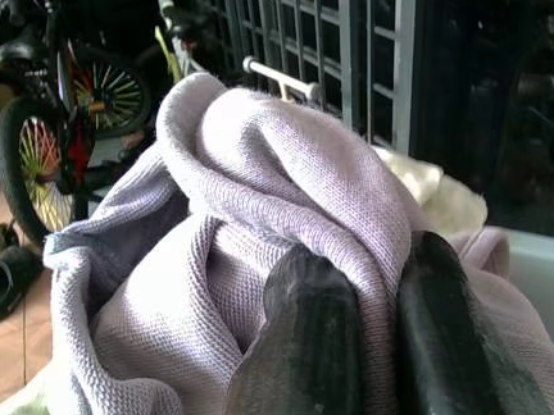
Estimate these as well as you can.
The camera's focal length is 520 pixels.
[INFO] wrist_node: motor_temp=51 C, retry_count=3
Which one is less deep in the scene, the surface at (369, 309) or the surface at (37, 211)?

It's the surface at (369, 309).

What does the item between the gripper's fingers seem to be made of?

It seems to be made of soft knitted fabric.

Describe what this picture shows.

Two dark gripper fingers are at a bunched pale purple cloth, with bicycles and a metal grille in the background.

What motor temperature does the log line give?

51 C

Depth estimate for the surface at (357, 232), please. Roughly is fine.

Around 8 cm.

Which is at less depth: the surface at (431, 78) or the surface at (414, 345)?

The surface at (414, 345) is closest.

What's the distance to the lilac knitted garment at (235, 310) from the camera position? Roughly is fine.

10 cm or so.

